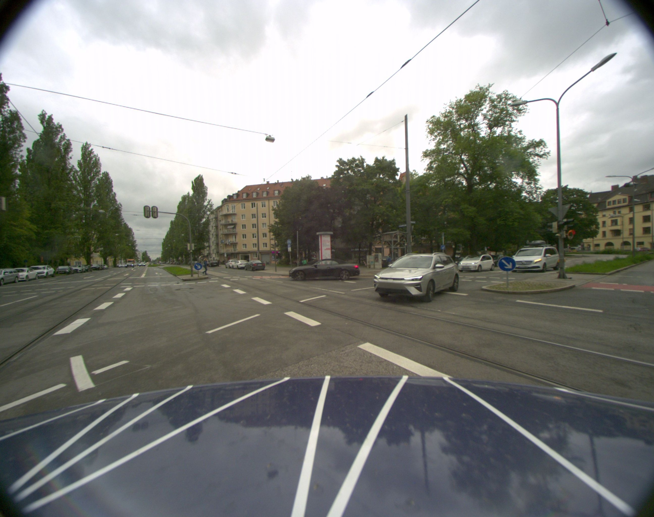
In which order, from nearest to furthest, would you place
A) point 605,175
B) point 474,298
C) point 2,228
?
point 474,298
point 605,175
point 2,228

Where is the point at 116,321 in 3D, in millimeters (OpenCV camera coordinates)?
(-5960, 1700, 6451)

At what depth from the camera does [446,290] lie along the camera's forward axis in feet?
27.8

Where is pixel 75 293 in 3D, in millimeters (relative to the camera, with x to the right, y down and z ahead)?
(-13663, 1759, 12427)

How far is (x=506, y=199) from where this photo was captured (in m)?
31.3

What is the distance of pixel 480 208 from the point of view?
103 ft

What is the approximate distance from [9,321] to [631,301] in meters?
18.6

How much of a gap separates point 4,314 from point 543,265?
27813mm

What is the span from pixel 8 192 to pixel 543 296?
60.5 metres

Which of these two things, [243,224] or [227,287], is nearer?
[227,287]

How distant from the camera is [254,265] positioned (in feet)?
95.1

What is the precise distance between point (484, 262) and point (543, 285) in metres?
10.5

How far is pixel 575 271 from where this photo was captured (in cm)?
1441

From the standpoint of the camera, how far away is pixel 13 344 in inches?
189

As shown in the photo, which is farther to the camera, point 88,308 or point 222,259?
point 222,259

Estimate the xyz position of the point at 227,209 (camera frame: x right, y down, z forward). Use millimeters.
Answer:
(-28781, -14860, 65822)

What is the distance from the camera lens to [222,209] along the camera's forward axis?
2720 inches

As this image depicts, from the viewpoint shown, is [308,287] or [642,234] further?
[642,234]

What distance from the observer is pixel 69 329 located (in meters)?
5.84

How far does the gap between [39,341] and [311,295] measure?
7123mm

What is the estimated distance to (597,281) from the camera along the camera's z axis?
11.1 meters

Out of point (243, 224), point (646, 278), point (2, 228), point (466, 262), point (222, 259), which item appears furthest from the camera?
point (222, 259)

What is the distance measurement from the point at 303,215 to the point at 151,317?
1052 inches
